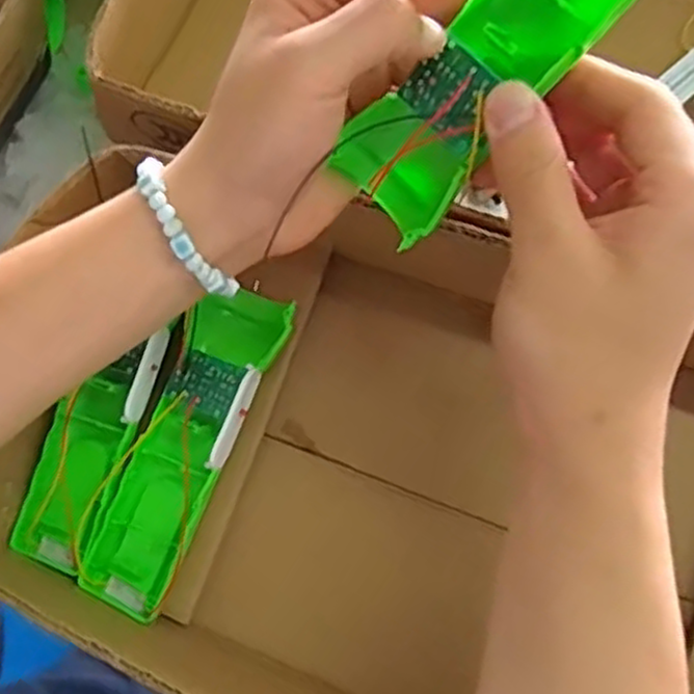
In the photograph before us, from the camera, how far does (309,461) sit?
384 mm

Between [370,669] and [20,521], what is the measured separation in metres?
0.18

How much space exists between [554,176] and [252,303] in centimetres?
16.1

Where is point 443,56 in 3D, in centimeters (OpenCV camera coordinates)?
(3.0, -9.8, 27.6)

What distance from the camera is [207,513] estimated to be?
14.03 inches

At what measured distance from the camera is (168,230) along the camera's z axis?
27.5cm

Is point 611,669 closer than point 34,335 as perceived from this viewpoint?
Yes

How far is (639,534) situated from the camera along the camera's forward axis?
0.25 metres

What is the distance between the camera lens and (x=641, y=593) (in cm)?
24.8

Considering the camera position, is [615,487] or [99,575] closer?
[615,487]

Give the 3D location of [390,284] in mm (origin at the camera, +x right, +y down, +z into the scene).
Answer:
(18, -30, 394)

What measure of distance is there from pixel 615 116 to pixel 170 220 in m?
0.15

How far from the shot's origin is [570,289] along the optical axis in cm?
25.0

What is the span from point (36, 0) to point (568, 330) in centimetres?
36.5

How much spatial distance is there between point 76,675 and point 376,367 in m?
0.42

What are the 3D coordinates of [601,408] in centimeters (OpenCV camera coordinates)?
(7.6, 2.0, 25.6)

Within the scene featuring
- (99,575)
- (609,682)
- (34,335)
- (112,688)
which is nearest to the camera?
(609,682)

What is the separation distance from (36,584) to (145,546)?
0.05 m

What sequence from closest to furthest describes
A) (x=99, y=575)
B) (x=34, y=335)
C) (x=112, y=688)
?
(x=34, y=335)
(x=99, y=575)
(x=112, y=688)

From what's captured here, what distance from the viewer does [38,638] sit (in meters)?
1.00

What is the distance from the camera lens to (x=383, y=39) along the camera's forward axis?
252 mm

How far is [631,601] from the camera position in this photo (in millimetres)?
248
